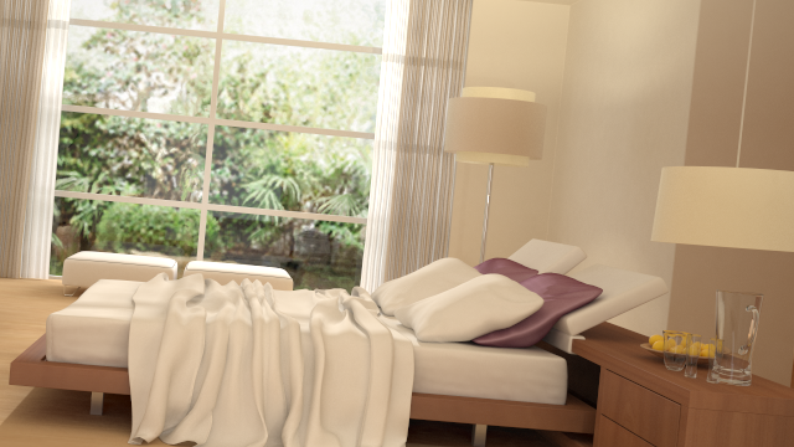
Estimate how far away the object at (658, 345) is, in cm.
440.4
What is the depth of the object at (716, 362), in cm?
392.1
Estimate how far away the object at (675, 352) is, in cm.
416.4
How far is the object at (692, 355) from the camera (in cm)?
400.8
